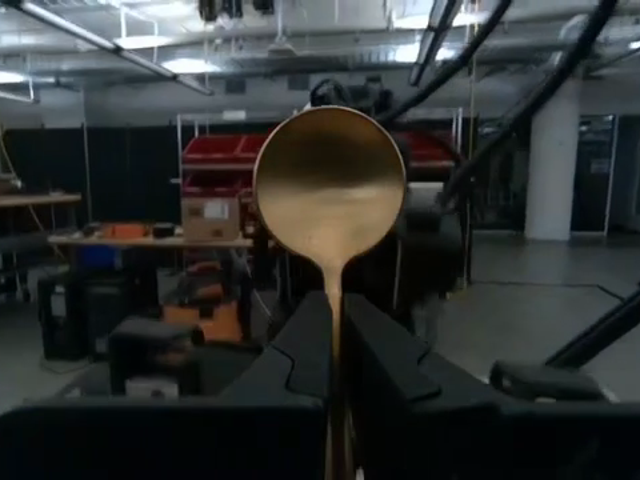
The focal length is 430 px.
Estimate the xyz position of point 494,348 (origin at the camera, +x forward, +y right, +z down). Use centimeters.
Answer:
(278.8, 110.8, 69.5)

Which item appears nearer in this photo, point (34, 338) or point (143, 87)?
point (34, 338)

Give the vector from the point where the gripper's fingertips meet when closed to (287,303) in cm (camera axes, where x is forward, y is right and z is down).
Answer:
(6.3, -1.9, 0.5)

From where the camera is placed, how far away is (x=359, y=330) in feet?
0.279

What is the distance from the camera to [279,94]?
4823 millimetres

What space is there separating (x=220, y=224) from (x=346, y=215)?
253.7 centimetres

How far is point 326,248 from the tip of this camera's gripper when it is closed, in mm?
19

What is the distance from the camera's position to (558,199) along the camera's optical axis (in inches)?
206.95

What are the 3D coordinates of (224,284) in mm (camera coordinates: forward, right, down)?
(2577, -577, 269)

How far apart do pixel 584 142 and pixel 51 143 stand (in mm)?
5920

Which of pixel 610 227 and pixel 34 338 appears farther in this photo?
pixel 610 227

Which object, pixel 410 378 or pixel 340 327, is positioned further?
pixel 340 327

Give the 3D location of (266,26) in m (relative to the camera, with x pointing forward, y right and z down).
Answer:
(4.258, -0.541, -2.121)

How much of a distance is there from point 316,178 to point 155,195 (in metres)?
4.388

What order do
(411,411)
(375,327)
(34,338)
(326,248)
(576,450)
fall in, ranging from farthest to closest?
1. (34,338)
2. (326,248)
3. (375,327)
4. (411,411)
5. (576,450)

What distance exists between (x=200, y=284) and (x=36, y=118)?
12.206 feet

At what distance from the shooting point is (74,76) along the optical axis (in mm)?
4742

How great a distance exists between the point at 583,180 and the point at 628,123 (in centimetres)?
77.8

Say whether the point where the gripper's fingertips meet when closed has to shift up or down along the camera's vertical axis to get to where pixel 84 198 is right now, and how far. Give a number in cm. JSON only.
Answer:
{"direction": "up", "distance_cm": 43.4}

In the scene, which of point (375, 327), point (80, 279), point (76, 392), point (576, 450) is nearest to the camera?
point (576, 450)

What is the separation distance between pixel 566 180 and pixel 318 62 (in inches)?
127.31

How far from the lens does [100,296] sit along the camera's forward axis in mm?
2560

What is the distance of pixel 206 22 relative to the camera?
13.902ft

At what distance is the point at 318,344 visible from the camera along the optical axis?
0.076 m

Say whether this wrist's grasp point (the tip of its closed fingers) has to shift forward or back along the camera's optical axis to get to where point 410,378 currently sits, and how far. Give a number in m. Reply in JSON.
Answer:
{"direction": "back", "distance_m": 0.044}

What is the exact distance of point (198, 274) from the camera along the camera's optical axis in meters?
2.649

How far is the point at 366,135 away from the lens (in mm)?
113
